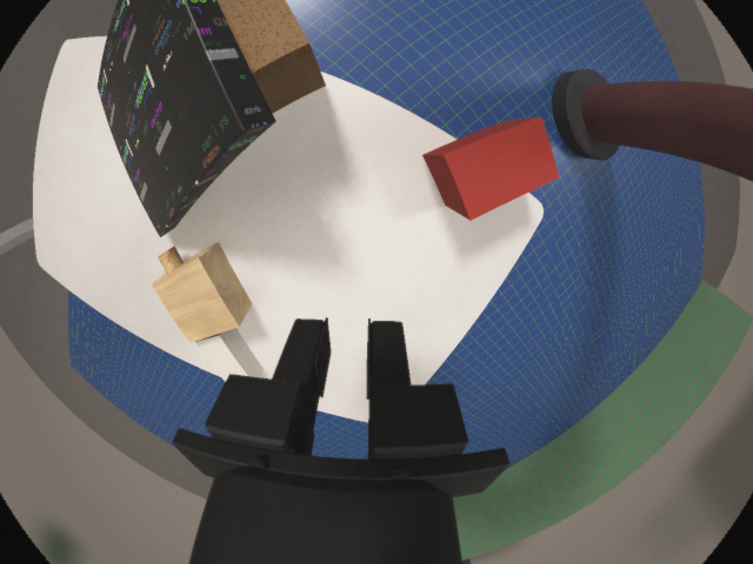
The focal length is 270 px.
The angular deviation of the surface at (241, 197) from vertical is 90 degrees.
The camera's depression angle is 63 degrees.
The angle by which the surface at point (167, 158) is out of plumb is 57 degrees.
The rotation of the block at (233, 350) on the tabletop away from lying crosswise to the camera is 74 degrees.
